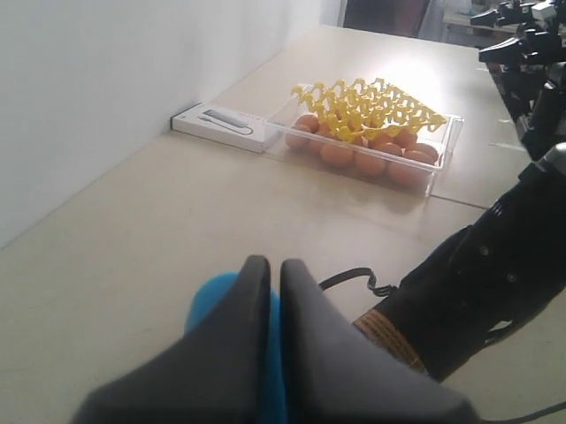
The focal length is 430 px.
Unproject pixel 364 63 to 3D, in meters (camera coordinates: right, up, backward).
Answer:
(0.202, 0.313, -1.059)

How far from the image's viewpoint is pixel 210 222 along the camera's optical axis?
0.50 m

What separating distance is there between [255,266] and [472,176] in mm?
608

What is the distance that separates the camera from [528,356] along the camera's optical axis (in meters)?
0.39

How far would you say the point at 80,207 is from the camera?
0.50m

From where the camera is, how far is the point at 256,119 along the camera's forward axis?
710 millimetres

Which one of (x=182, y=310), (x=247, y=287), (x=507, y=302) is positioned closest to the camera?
(x=247, y=287)

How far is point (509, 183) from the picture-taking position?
24.95 inches

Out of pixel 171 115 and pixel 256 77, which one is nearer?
pixel 171 115

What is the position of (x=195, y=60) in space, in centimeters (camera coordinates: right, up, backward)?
(-14.3, 21.8, -72.2)

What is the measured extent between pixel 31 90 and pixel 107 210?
0.15 meters

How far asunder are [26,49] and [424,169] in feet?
1.54

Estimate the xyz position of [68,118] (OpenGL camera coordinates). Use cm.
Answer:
(-23.4, 8.1, -48.2)

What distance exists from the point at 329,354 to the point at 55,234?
45.7 cm

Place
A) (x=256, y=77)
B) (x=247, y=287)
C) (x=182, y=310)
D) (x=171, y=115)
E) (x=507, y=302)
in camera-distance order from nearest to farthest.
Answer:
(x=247, y=287), (x=507, y=302), (x=182, y=310), (x=171, y=115), (x=256, y=77)

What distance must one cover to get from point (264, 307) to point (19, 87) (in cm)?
41.3

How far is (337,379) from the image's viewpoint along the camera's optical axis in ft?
0.20

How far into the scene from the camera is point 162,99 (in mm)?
655

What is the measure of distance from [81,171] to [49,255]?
12.9 cm

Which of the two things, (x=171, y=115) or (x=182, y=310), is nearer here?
(x=182, y=310)

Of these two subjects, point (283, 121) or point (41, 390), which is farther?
point (283, 121)

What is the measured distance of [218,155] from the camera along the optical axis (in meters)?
0.62

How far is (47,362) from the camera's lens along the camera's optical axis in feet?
1.10
